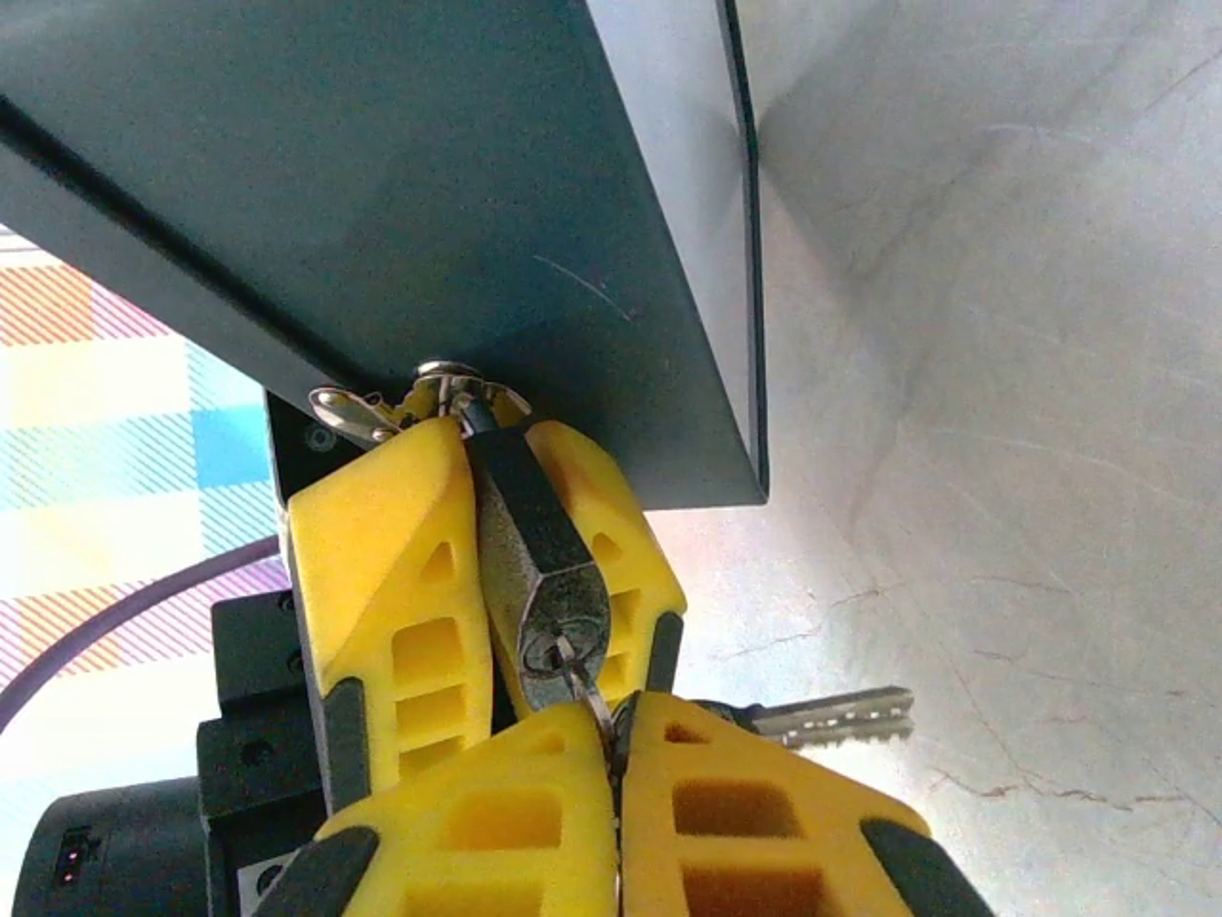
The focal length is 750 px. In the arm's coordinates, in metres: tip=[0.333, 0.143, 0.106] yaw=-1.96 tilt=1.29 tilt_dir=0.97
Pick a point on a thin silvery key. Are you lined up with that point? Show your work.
Thin silvery key: at (577, 673)
Where the gripper would land if lowered vertically: (1196, 631)
Offset right in the picture ≈ -0.011 m
Offset up in the picture ≈ 0.003 m
Picture right, in the arm's axes = (cos(yaw), sin(yaw)) = (cos(-1.96), sin(-1.96)) = (-0.379, -0.925)
Picture up, in the arm's axes = (-sin(yaw), cos(yaw)) = (0.925, -0.379)
Move = offset right × picture right + offset up × picture up = -0.011 × (-0.379, -0.925) + 0.003 × (0.925, -0.379) = (0.007, 0.009) m
Goal = tip + move = (0.333, 0.143) + (0.007, 0.009) = (0.340, 0.152) m
Length of the move = √(0.007² + 0.009²) = 0.011 m
Lined up (within 0.02 m)? 0.011 < 0.02, so yes
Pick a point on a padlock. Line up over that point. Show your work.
Padlock: at (539, 554)
Where the gripper would land if lowered vertically: (1196, 631)
Offset right in the picture ≈ -0.007 m
Offset up in the picture ≈ 0.023 m
Picture right, in the arm's axes = (cos(yaw), sin(yaw)) = (cos(-1.96), sin(-1.96)) = (-0.379, -0.925)
Picture up, in the arm's axes = (-sin(yaw), cos(yaw)) = (0.925, -0.379)
Move = offset right × picture right + offset up × picture up = -0.007 × (-0.379, -0.925) + 0.023 × (0.925, -0.379) = (0.024, -0.002) m
Goal = tip + move = (0.333, 0.143) + (0.024, -0.002) = (0.357, 0.141) m
Length of the move = √(0.024² + (-0.002)²) = 0.024 m
Lined up before the move (within 0.02 m)? 0.024 ≥ 0.02, so no
